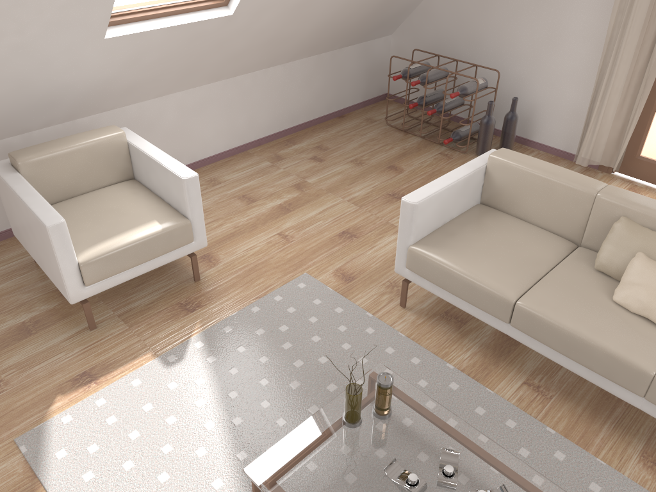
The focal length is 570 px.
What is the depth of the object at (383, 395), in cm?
212.7
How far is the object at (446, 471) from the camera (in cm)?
196.2
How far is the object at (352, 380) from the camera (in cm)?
204.7
